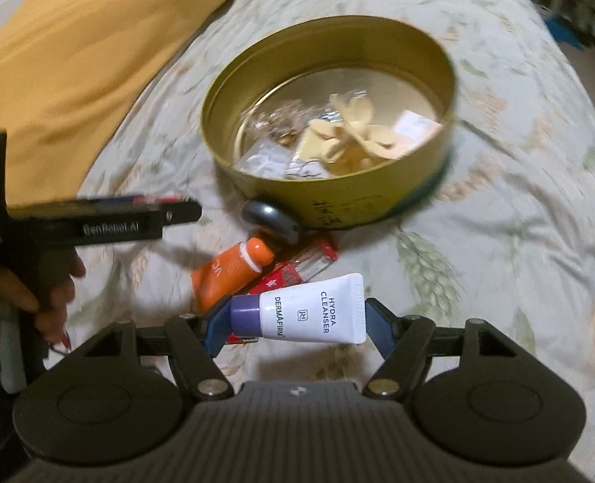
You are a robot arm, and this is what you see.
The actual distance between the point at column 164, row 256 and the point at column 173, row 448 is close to 29.7 centimetres.
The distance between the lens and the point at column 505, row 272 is 20.3 centimetres.
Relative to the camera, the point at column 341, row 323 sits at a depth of 12.4 centimetres.
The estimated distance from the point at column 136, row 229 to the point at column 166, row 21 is 56.2 centimetres.
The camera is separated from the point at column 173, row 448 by 3.8 centimetres.
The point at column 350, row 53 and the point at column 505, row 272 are 34.3 centimetres apart.
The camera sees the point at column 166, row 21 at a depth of 43.9 centimetres.
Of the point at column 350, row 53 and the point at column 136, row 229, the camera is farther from the point at column 350, row 53.
